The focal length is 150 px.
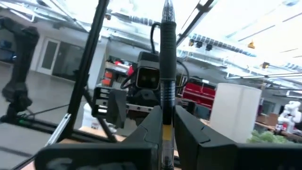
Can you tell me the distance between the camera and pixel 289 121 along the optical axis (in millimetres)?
2618

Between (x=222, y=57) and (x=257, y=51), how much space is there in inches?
34.48

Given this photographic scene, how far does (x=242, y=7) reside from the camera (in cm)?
283.6

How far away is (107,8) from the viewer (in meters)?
0.658

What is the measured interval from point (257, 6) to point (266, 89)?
286.1cm

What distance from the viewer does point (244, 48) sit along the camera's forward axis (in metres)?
3.971

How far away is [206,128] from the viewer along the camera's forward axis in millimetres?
71

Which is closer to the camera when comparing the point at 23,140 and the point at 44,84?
the point at 23,140

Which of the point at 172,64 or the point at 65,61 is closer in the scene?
the point at 172,64

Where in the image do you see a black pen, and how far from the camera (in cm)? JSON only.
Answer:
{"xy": [167, 80], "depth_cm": 9.7}

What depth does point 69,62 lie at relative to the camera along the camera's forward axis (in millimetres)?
4688

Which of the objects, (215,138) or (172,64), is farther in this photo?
(172,64)

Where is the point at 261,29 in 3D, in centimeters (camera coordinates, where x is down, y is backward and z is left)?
(-124.1, -330.7, -240.8)

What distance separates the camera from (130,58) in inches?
178.67

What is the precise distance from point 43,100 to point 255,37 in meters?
5.227

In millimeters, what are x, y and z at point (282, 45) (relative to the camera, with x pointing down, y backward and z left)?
(-979, -3643, -3154)

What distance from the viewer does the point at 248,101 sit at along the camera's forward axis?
1.729 ft

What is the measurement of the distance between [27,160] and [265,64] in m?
5.484
